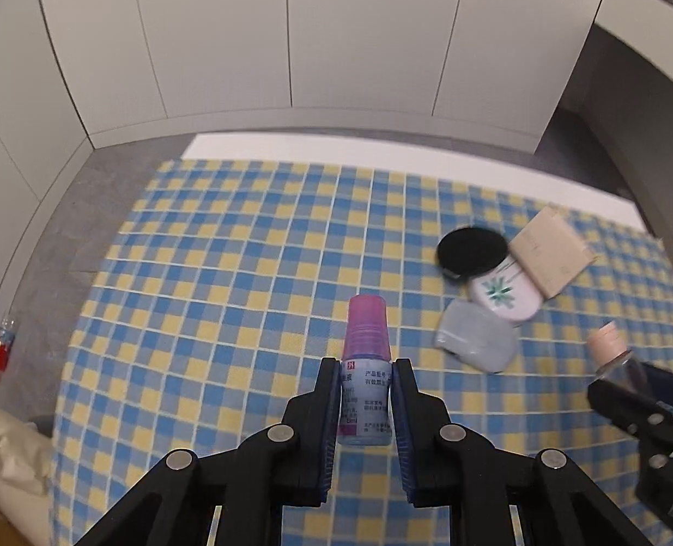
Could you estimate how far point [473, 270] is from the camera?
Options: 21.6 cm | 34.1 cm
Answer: 21.6 cm
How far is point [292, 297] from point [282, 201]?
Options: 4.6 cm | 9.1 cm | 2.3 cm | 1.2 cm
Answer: 9.1 cm
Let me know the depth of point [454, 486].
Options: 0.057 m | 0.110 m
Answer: 0.057 m
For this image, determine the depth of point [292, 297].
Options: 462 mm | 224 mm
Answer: 224 mm
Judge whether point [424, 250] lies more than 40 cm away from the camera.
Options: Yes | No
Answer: No
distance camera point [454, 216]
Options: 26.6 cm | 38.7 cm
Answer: 26.6 cm
